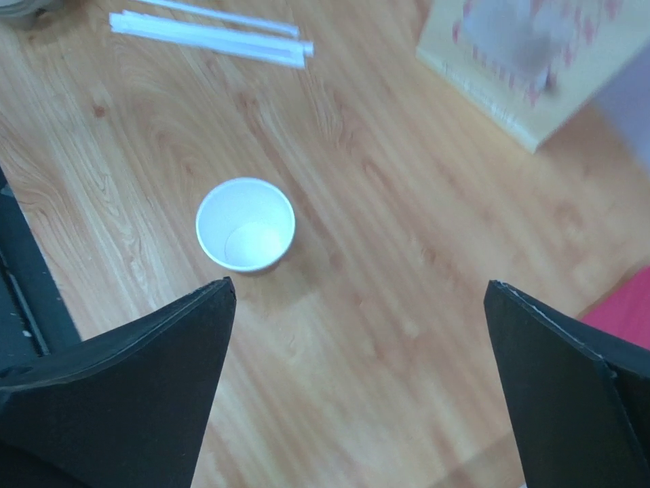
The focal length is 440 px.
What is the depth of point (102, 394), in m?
0.076
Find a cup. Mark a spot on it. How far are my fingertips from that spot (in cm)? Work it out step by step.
Where the fingertips would meet: at (358, 293), depth ≈ 14.9 cm
Cup: at (245, 224), depth ≈ 43.0 cm
Ahead = object depth - fingertip depth = 43.0 - 14.9 = 28.1 cm
Right of the fingertips ≈ -11.2 cm
Down from the fingertips ≈ -3.5 cm
Total distance = √(ahead² + right² + down²) = √(28.1² + (-11.2)² + (-3.5)²) = 30.5 cm
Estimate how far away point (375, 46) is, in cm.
57.7
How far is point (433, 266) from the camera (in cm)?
49.9
